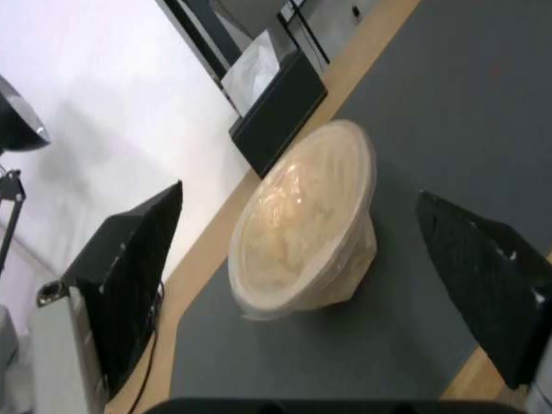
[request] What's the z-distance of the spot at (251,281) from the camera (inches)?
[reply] It's about 9.9 inches away.
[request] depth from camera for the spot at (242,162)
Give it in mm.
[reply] Approximately 781 millimetres.
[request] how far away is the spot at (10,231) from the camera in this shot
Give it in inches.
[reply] 21.6 inches.
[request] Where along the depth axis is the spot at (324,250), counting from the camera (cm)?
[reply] It's roughly 19.1 centimetres from the lens.
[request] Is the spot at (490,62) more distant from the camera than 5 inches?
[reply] Yes.
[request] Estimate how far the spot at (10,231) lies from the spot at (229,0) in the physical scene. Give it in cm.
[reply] Just about 164.2 centimetres.
